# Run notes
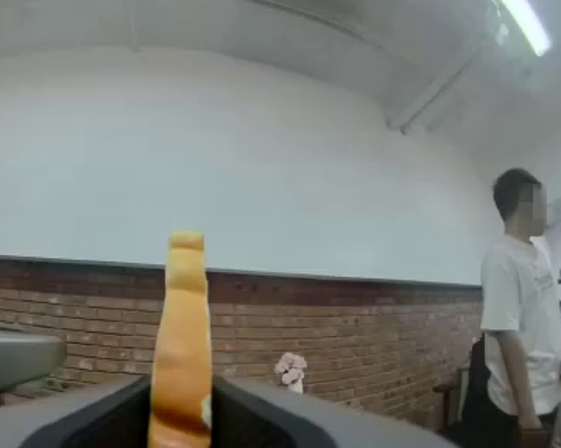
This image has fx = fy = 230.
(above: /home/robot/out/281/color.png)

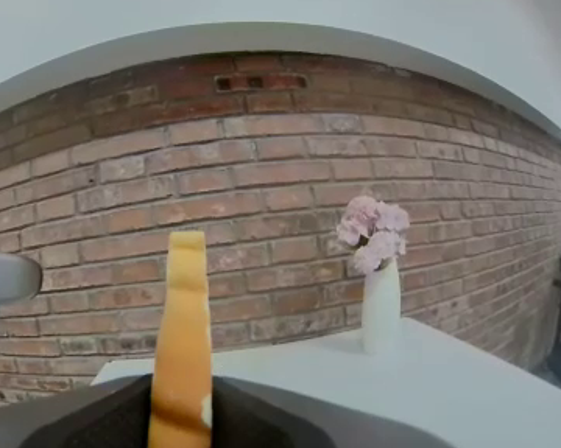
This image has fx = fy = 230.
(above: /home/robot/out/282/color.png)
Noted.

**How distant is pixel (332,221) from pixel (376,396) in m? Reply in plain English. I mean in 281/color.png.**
About 1.065 m, straight-line.

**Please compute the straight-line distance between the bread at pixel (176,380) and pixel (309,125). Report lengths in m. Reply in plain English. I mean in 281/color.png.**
Straight line: 1.724 m.

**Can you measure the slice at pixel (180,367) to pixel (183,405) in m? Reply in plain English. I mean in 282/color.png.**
Just about 0.016 m.

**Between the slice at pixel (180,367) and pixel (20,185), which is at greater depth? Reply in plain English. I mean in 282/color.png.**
That would be pixel (20,185).

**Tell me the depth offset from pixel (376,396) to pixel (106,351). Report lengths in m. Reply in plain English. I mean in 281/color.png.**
Approximately -0.538 m.

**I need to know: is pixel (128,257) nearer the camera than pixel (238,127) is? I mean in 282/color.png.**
yes

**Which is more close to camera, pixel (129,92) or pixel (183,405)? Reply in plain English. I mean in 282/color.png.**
Pixel (183,405) is the nearer one.

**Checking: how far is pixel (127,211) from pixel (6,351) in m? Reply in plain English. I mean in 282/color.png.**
Somewhere around 0.540 m.

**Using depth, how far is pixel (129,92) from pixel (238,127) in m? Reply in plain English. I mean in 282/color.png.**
approx 0.266 m

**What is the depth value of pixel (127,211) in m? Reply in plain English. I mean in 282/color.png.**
The camera is 0.427 m from pixel (127,211).

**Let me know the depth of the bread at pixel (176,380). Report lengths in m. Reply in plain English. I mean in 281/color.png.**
Maybe 0.071 m.

